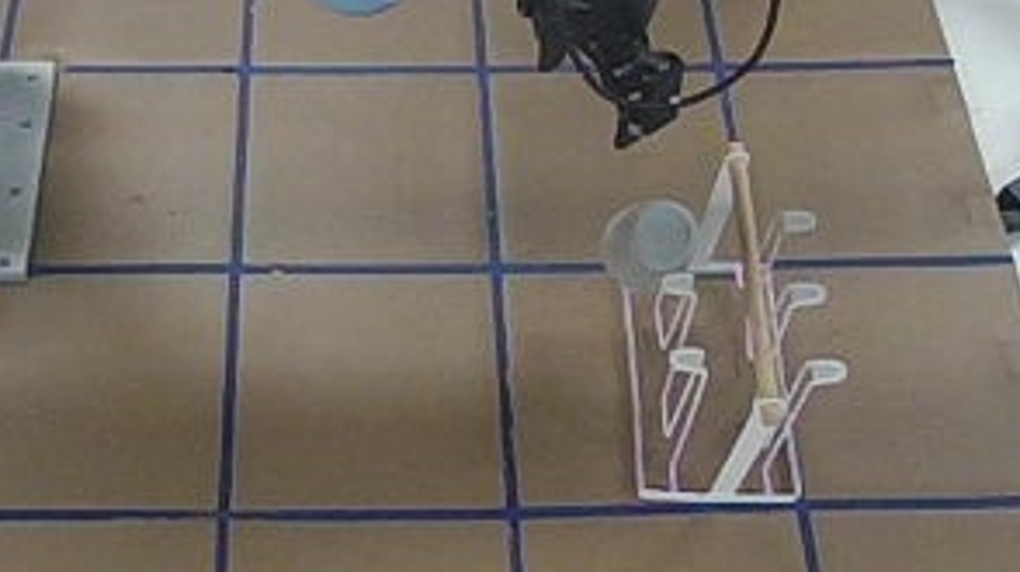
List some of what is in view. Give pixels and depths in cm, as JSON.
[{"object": "grey plastic cup", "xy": [650, 240], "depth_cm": 101.3}, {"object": "white wire cup rack", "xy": [716, 386], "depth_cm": 111.0}]
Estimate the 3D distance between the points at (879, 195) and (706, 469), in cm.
34.9
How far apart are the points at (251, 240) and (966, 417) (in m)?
0.646
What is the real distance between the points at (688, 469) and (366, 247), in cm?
35.1
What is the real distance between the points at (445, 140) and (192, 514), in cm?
44.8
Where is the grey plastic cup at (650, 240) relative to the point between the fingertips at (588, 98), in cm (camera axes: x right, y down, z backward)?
5.7, 10.5, -4.1
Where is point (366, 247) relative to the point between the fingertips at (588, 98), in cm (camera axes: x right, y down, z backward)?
-16.7, 9.9, -21.6
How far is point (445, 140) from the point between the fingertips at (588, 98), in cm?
29.1
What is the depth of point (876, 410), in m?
1.099
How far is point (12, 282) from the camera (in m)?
1.175
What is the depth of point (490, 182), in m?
1.225
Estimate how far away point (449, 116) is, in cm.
126.3
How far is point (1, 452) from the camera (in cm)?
108.9
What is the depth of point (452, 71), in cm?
129.5
